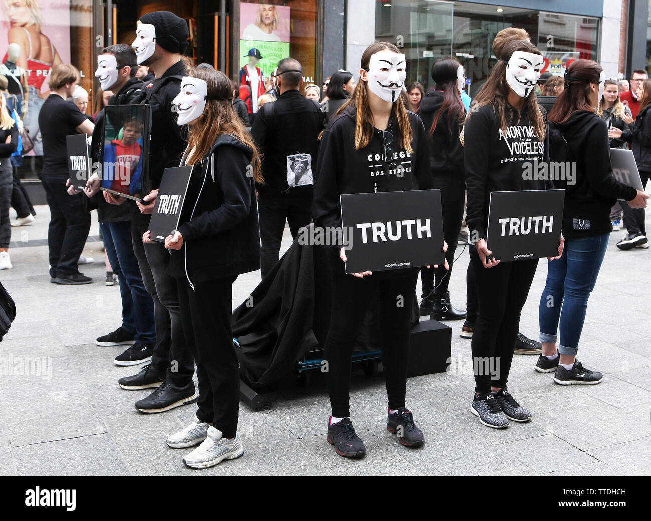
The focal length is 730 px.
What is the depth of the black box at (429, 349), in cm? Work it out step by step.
Edges: (429, 320), (429, 374)
Real size ~ 35.2 cm
Apparent size = 374 - 320 = 54 px
Distance = focal length * real size / apparent size = 730 * 35.2 / 54 = 475.9 cm
